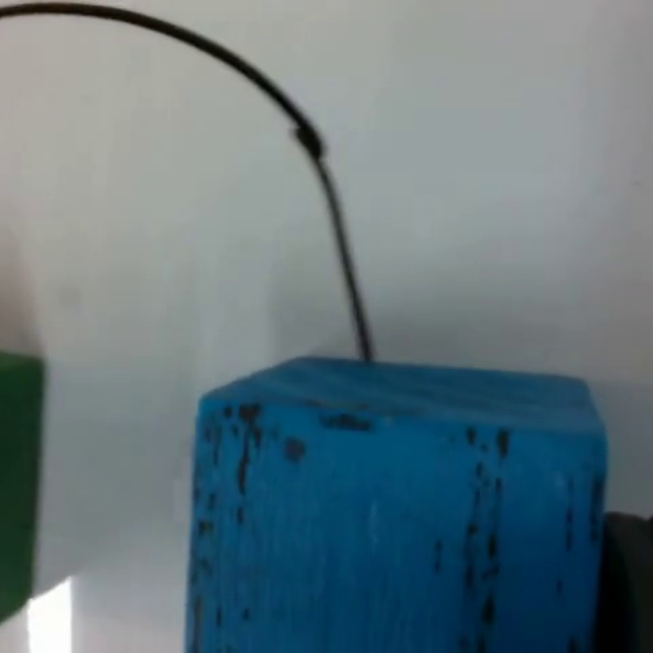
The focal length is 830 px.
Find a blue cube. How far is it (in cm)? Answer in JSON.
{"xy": [388, 509], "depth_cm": 9.6}
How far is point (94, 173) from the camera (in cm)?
16.0
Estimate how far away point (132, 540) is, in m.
0.16
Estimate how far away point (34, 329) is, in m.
0.17
